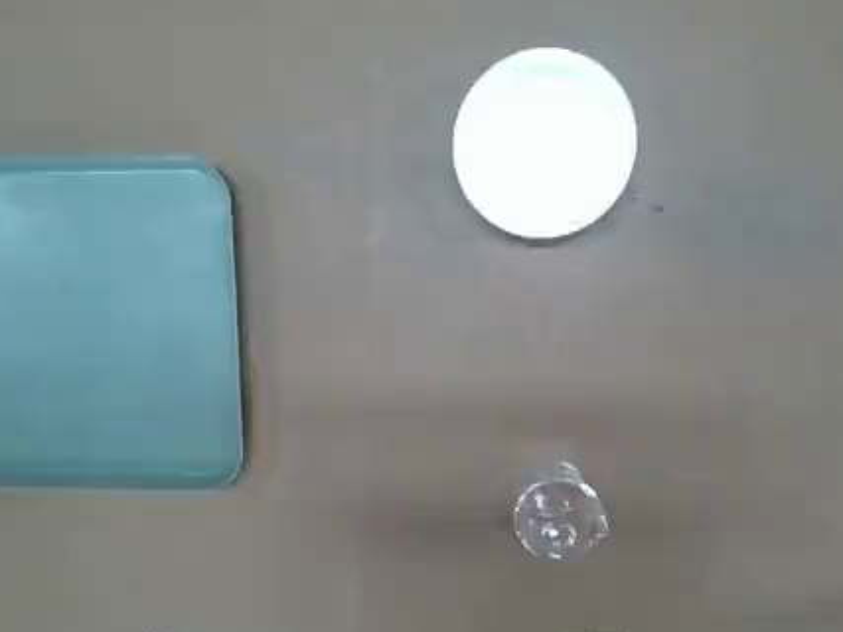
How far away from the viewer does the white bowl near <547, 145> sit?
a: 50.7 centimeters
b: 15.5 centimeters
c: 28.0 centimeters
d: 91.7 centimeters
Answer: a
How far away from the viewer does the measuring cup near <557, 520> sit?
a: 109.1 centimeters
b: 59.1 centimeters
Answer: b
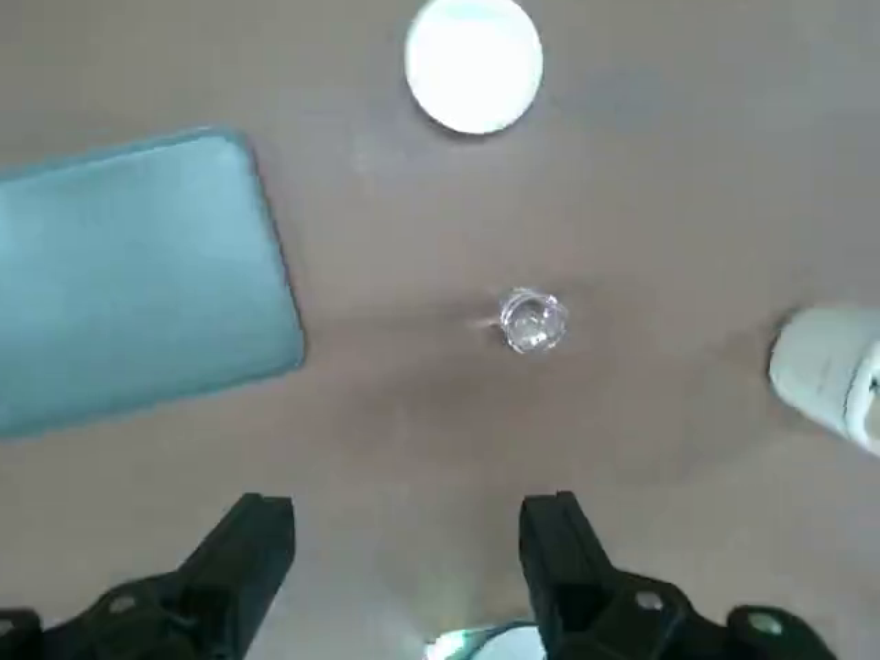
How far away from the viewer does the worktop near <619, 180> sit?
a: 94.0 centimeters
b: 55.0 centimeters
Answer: b
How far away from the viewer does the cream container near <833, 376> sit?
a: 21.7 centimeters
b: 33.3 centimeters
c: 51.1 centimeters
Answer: c
